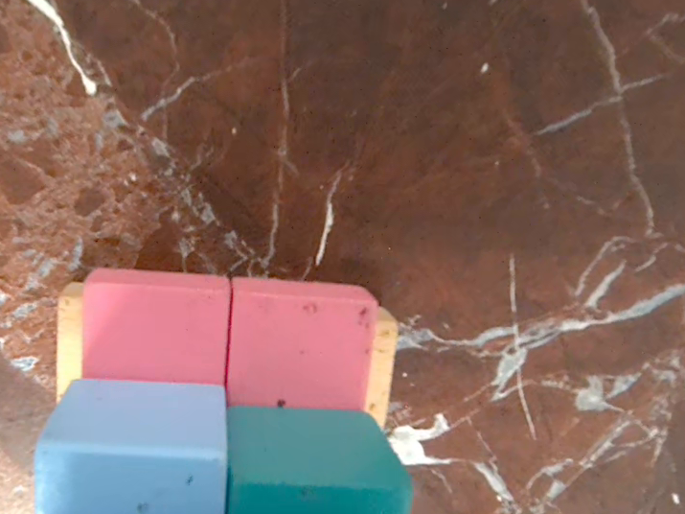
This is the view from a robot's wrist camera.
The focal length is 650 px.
If you measured straight from the spot at pixel column 271, row 187 to the spot at pixel column 339, row 298 with a ruler, what would you get in millimeters? Use a full sentence.
The distance separating the spot at pixel column 271, row 187 and the spot at pixel column 339, row 298 is roughly 36 millimetres.
Judging by depth only, is the spot at pixel column 339, row 298 nearer to the viewer than the spot at pixel column 271, row 187? Return a boolean.
true
Could you tell me how far apart the spot at pixel column 641, row 362 and the spot at pixel column 462, row 156 really are in millimeters? Use a full sentence.
The Euclidean distance from the spot at pixel column 641, row 362 to the spot at pixel column 462, row 156 measures 68 millimetres.
Looking at this photo, what's the depth of the spot at pixel column 641, row 362 in millimeters? Use a full sentence.
Looking through the camera, the spot at pixel column 641, row 362 is about 177 millimetres away.
